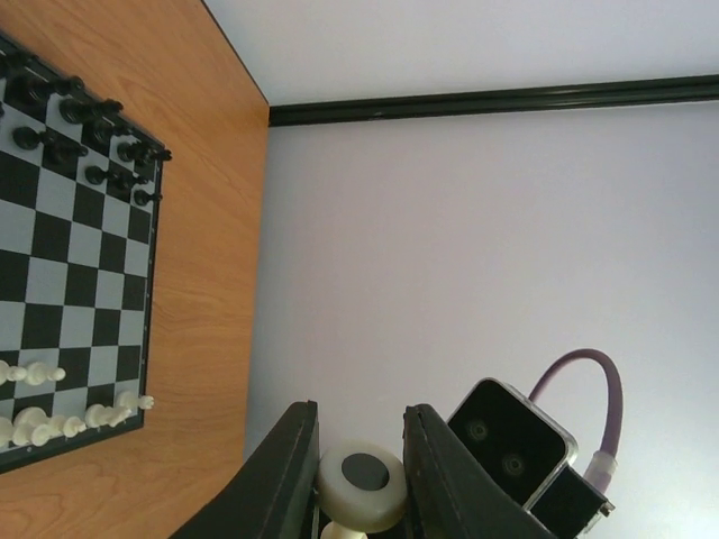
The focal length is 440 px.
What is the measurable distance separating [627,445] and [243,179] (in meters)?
0.711

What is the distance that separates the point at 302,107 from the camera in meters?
0.836

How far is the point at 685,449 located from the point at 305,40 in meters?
0.836

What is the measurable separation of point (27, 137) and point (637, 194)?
2.671 ft

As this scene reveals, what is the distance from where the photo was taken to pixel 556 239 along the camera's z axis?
0.735 meters

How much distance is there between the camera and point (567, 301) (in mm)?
713

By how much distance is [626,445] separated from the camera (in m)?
0.658

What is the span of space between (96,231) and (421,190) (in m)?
0.560

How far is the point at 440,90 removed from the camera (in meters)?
0.784

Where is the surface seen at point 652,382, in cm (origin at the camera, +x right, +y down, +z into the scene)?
(45.5, 17.2, 66.7)

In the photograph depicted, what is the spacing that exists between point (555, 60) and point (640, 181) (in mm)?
247

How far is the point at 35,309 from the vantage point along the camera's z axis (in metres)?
0.302

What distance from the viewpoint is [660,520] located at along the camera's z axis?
2.073ft

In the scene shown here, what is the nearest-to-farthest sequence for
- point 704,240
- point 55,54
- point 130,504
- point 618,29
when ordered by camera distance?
point 55,54
point 130,504
point 618,29
point 704,240

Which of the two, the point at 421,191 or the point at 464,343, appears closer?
the point at 464,343

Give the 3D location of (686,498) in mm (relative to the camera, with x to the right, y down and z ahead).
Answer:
(480, 330, 631)

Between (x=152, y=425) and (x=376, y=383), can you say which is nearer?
(x=152, y=425)

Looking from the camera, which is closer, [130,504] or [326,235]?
[130,504]

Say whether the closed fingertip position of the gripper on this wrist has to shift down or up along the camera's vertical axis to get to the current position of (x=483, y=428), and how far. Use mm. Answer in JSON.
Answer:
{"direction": "down", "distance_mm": 31}

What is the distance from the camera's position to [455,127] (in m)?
0.806

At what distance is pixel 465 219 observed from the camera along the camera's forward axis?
2.527 feet

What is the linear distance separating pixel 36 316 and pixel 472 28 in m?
0.639

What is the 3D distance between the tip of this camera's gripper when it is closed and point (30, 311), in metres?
0.304

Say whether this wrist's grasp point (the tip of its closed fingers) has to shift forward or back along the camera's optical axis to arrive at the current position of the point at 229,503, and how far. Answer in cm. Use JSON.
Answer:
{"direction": "back", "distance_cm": 3.8}

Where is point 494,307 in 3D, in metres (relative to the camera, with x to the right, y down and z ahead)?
(0.232, 0.061, 0.732)

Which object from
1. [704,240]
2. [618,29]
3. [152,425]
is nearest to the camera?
[152,425]

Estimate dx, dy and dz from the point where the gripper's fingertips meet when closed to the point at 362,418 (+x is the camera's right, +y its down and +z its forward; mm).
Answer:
(9, 209, 631)
